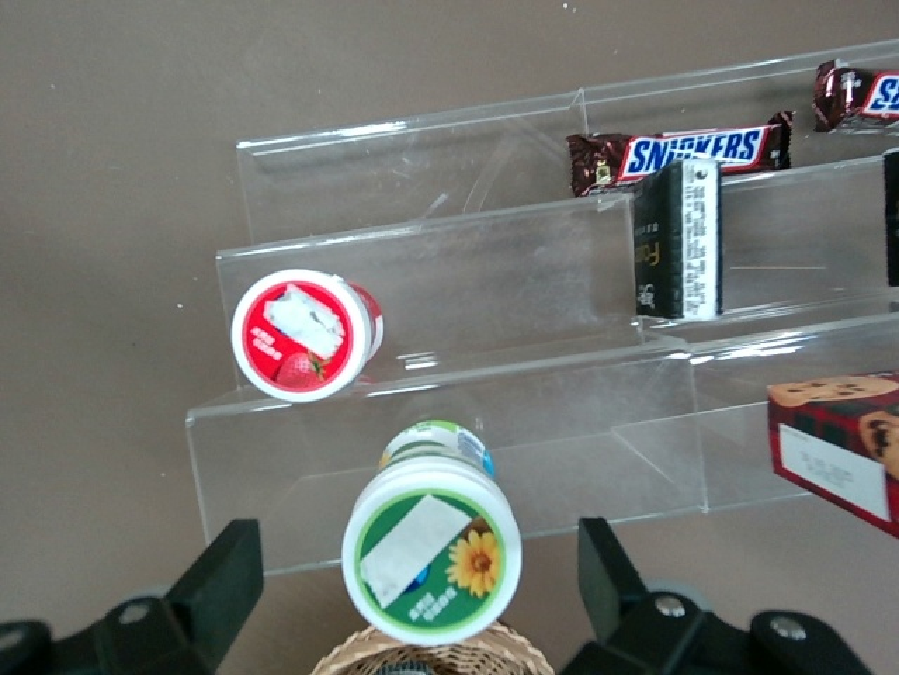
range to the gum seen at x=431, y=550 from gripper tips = 1.1 centimetres
